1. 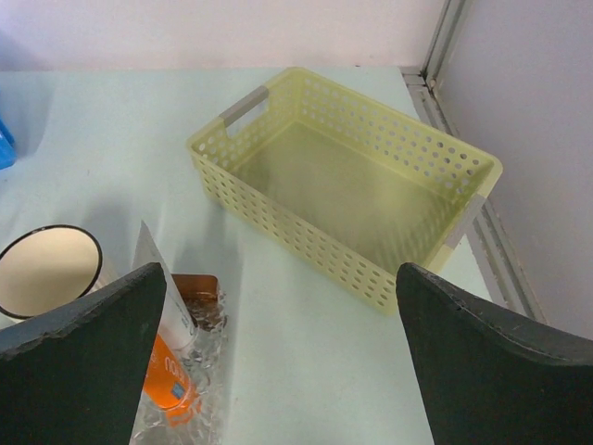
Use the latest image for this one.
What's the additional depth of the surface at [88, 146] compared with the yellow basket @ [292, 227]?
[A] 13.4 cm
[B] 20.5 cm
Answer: [A] 13.4 cm
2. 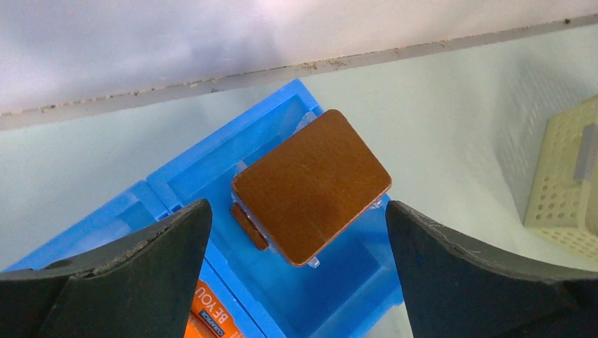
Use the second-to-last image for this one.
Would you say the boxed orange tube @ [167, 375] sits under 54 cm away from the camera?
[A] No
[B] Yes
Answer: [B] Yes
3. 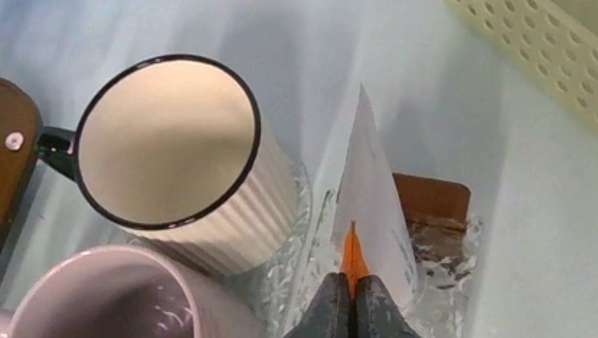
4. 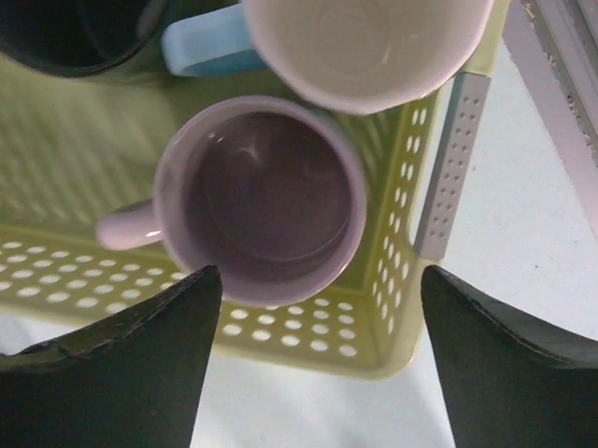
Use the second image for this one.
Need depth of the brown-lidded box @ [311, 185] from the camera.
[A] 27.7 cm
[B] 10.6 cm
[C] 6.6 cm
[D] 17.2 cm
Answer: [D] 17.2 cm
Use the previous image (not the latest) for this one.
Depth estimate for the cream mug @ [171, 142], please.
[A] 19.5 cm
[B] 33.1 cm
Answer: [B] 33.1 cm
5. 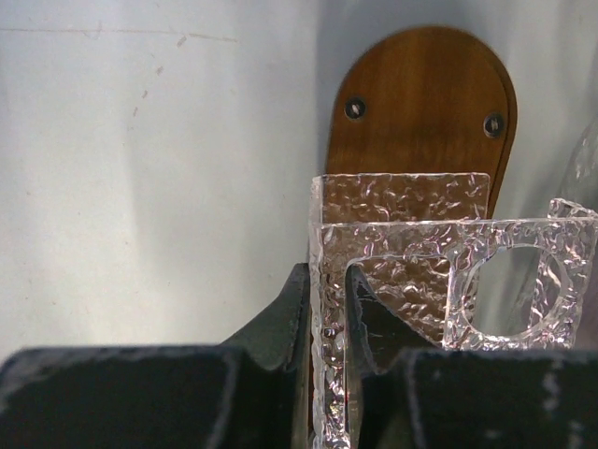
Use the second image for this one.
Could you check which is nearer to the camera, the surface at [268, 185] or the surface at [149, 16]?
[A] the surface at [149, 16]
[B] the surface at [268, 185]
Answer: [B] the surface at [268, 185]
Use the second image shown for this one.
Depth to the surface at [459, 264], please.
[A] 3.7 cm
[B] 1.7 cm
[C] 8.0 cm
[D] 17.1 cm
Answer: [C] 8.0 cm
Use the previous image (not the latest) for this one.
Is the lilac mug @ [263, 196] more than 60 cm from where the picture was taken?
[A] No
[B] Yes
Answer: [A] No
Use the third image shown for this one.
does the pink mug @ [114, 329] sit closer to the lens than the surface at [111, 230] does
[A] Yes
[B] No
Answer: [A] Yes
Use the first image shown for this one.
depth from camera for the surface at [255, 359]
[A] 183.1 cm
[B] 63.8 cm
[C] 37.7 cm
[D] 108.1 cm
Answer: [C] 37.7 cm
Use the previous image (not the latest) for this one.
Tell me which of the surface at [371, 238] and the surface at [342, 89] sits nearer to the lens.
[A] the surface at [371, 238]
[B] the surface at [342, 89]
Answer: [B] the surface at [342, 89]
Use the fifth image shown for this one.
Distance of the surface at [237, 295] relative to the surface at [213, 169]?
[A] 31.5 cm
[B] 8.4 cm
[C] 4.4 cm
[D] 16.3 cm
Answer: [B] 8.4 cm
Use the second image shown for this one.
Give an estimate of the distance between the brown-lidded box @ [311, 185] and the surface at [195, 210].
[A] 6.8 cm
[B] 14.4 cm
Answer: [A] 6.8 cm
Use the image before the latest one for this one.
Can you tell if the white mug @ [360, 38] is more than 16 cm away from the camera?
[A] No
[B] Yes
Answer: [B] Yes
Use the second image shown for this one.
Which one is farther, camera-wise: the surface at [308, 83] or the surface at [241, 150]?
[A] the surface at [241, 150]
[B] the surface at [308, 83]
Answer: [B] the surface at [308, 83]
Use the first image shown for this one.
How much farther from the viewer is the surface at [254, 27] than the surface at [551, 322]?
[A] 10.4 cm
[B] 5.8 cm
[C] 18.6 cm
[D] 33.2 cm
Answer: [C] 18.6 cm
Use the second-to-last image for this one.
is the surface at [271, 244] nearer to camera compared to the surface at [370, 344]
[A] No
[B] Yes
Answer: [A] No
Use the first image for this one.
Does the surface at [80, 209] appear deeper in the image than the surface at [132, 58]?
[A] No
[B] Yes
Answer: [A] No
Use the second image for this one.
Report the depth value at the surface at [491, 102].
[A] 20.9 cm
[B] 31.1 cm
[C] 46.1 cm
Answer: [C] 46.1 cm
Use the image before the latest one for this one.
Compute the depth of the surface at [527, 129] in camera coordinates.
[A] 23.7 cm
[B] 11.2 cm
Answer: [A] 23.7 cm
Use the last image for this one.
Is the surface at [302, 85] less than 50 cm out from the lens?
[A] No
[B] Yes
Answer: [B] Yes
